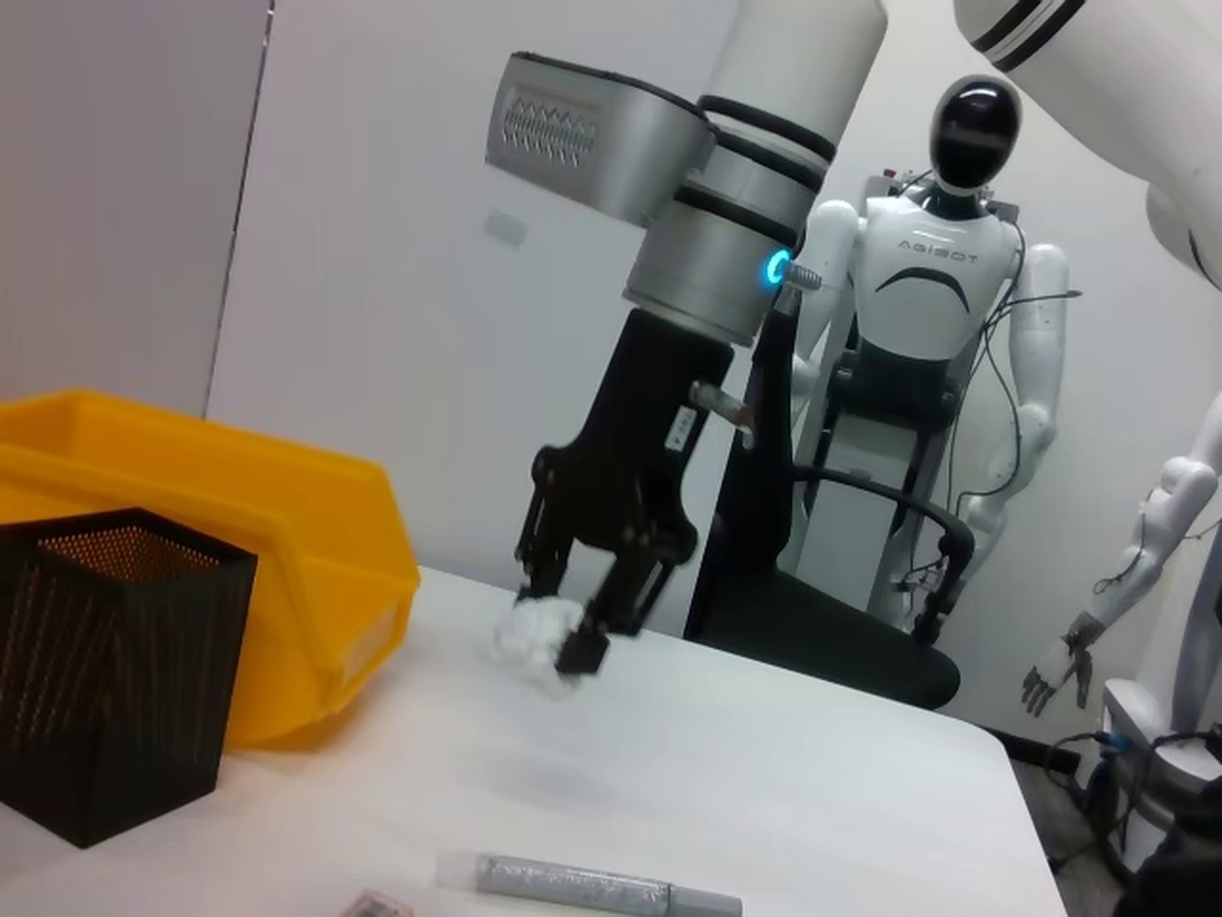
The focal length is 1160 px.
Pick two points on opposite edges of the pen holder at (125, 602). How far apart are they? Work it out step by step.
True size: about 13.5 cm
Opposite edges: (127, 511), (127, 828)
Size in the image = 828 - 511 = 317 px
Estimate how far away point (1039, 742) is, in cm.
293.2
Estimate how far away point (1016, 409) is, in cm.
234.1
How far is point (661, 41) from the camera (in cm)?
82.9
